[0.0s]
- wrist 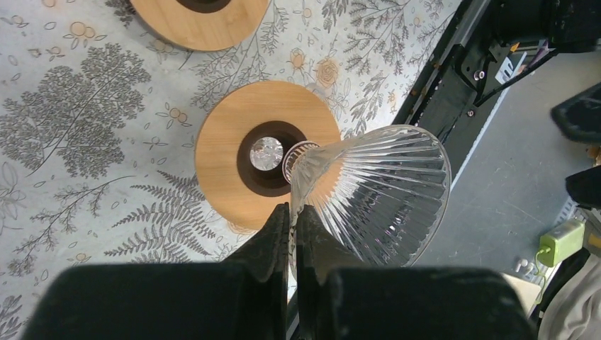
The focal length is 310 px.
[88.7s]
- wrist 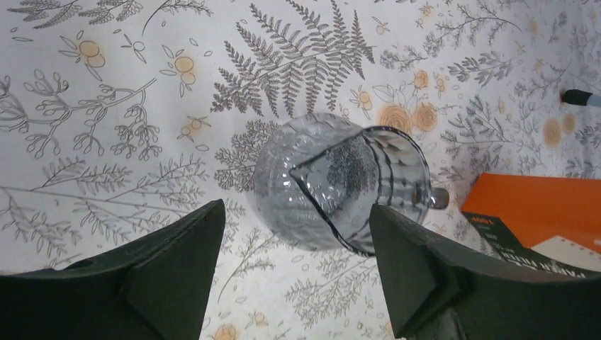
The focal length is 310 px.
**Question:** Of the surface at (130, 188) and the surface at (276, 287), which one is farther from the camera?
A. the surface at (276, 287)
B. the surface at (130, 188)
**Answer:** A

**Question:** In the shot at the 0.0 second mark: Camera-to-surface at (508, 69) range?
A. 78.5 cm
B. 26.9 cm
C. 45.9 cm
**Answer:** C

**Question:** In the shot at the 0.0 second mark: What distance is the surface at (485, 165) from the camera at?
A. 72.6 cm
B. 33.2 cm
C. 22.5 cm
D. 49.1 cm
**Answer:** D

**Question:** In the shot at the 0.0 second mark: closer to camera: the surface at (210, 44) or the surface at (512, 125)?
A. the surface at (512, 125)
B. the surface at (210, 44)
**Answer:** B

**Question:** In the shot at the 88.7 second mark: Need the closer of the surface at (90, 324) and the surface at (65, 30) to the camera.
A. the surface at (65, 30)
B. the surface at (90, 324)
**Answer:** B

